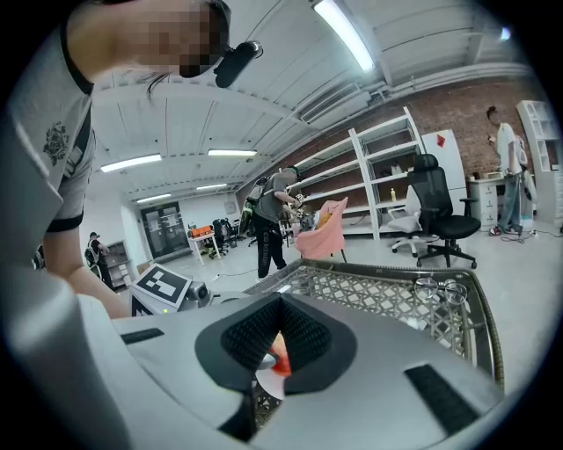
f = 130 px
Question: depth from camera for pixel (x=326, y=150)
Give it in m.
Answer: 2.053m.

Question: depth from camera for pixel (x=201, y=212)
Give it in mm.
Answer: 4559mm.

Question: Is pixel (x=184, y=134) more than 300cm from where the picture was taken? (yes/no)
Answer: No.

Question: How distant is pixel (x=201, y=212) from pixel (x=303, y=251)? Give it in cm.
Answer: 463.6cm.

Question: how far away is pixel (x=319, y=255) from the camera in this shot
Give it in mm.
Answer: 1327mm.

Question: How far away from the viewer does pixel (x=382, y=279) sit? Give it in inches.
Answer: 11.7in.

